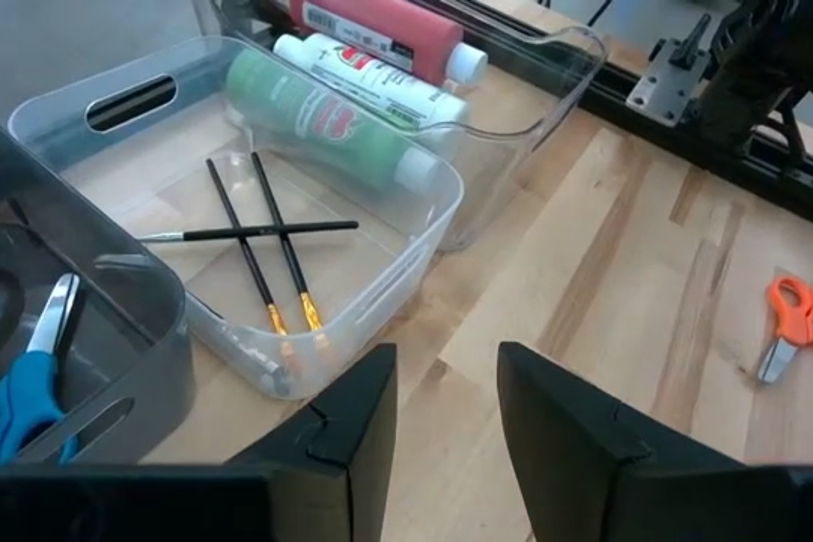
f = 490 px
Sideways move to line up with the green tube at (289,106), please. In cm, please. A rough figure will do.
It's 9 cm to the left.
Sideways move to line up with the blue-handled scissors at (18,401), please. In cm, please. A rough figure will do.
It's 18 cm to the left.
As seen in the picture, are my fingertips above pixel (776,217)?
No.
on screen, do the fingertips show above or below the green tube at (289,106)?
In the photo, the fingertips are below the green tube at (289,106).
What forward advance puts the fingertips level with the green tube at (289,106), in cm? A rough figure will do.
The green tube at (289,106) is 26 cm ahead.
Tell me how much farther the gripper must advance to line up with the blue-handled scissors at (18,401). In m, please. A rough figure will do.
0.08 m along the approach axis.
